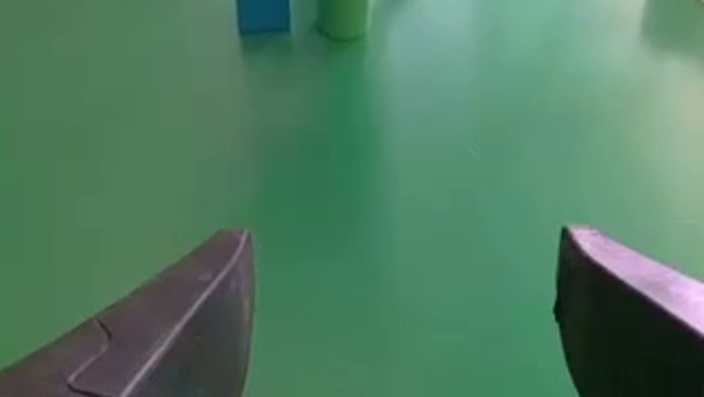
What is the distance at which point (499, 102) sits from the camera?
0.36 metres

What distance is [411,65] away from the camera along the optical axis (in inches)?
14.83

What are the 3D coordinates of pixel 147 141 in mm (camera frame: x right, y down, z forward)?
(-97, -27, 329)

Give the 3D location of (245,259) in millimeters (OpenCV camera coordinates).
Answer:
(-15, 8, 98)

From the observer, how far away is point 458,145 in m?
0.33

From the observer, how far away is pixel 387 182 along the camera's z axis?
31.5 centimetres

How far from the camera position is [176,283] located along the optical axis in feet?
0.28

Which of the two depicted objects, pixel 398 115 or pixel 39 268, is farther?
pixel 398 115

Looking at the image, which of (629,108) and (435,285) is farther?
(629,108)

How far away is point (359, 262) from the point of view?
0.28 meters

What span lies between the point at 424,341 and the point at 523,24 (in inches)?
8.94

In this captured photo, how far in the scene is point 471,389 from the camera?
24.7cm

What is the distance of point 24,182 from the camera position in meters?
0.31

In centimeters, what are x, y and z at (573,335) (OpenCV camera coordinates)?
(3.0, 1.9, 9.8)

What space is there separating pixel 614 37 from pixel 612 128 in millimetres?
84

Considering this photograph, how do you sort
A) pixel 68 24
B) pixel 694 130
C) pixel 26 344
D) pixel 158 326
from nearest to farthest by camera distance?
pixel 158 326
pixel 26 344
pixel 694 130
pixel 68 24

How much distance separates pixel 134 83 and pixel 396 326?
193mm

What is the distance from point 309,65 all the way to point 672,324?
317mm

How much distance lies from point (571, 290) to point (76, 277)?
8.83 inches

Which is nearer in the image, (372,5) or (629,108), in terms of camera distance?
(629,108)

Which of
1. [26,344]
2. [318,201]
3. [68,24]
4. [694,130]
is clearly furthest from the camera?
[68,24]

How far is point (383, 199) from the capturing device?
0.31 meters

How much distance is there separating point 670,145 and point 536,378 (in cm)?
15.3
